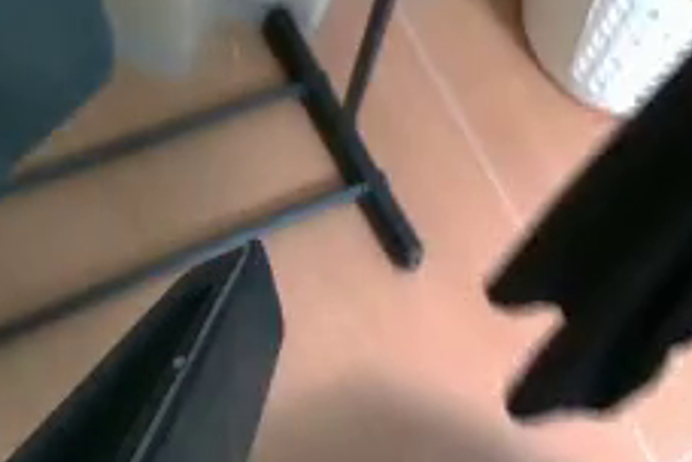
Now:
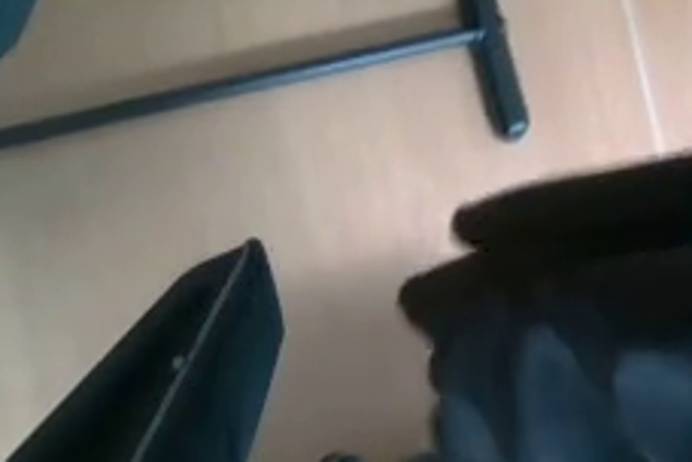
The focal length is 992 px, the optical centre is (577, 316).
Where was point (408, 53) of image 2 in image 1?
[307, 214]
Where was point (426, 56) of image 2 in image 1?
[323, 214]
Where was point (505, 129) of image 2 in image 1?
[405, 259]
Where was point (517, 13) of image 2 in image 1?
[391, 166]
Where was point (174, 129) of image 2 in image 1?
[116, 317]
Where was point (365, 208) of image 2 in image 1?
[299, 349]
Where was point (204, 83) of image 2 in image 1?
[136, 273]
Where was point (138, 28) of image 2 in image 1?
[67, 240]
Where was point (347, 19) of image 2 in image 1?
[249, 199]
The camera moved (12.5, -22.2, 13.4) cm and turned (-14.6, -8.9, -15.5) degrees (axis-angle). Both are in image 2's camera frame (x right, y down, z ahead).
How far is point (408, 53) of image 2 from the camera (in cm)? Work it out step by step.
In image 1: (307, 214)
Lens distortion: small
With the camera's turn undone = (307, 214) rotated by (14.6, 8.9, 15.5) degrees = (527, -97)
Parallax in y = -97 − 53 = -150 px
Pixels from centre = -97 − 316 = -413 px
Depth = (focal length × move down − pixels from centre × move ahead) ÷ parallax = (992 × (-22.2) − (-413) × 13.4) ÷ (-150) = (-22022.4 − (-5534.2)) ÷ (-150) = -16488.2 ÷ (-150) = 109.9 cm
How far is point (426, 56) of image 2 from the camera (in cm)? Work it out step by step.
In image 1: (323, 214)
Lens distortion: small
With the camera's turn undone = (323, 214) rotated by (14.6, 8.9, 15.5) degrees = (542, -93)
Parallax in y = -93 − 56 = -149 px
Pixels from centre = -93 − 316 = -409 px
Depth = (focal length × move down − pixels from centre × move ahead) ÷ parallax = (992 × (-22.2) − (-409) × 13.4) ÷ (-149) = (-22022.4 − (-5480.6)) ÷ (-149) = -16541.8 ÷ (-149) = 111.0 cm
